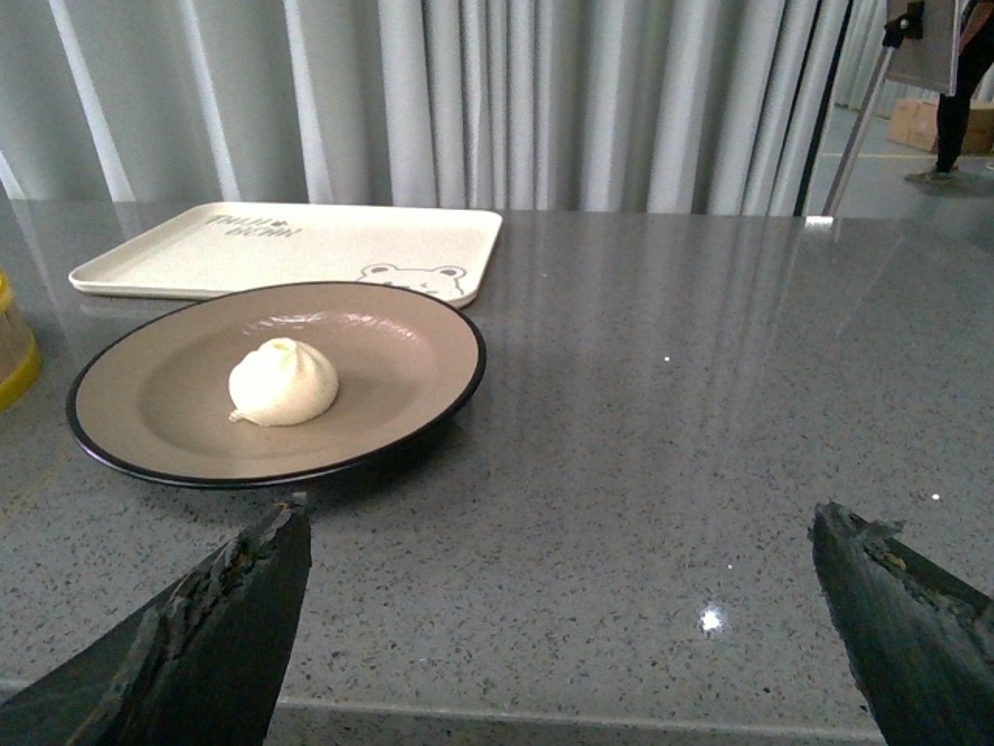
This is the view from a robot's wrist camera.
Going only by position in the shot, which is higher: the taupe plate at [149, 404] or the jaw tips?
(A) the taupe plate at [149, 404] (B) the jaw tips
A
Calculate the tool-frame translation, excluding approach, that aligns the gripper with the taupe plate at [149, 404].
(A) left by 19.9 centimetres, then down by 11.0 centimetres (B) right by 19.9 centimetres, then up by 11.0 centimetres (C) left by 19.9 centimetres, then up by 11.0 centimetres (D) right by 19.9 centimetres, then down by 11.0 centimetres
A
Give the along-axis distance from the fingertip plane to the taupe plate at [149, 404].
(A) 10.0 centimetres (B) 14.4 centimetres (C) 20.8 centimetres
C
